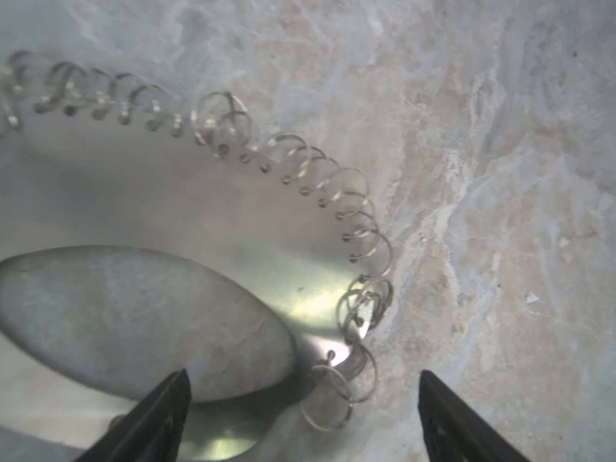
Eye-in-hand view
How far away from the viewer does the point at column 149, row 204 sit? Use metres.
0.108
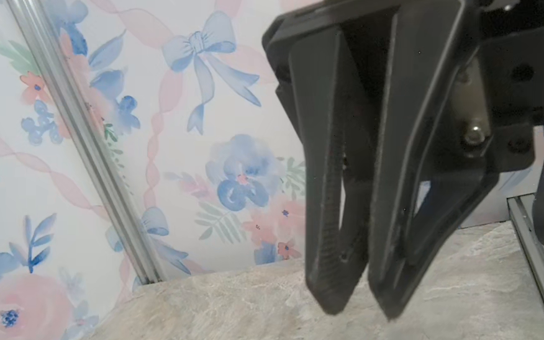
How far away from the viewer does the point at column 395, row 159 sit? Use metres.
0.101
